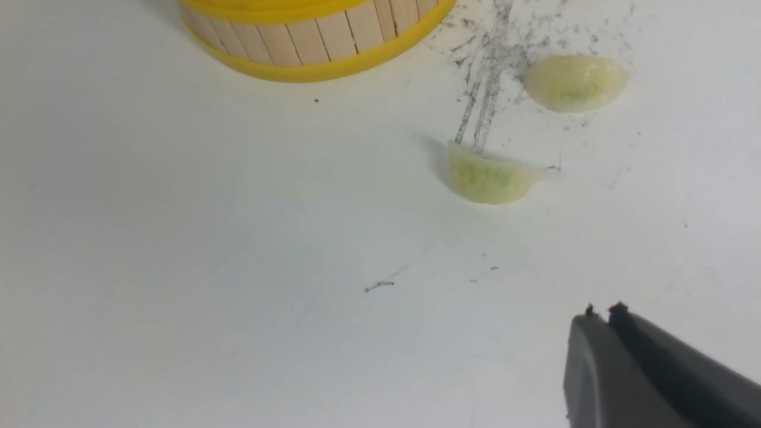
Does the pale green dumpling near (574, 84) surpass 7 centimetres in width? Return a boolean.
False
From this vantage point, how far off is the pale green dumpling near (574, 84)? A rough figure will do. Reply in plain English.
From the viewpoint of this photo, the pale green dumpling near (574, 84) is 0.31 metres away.
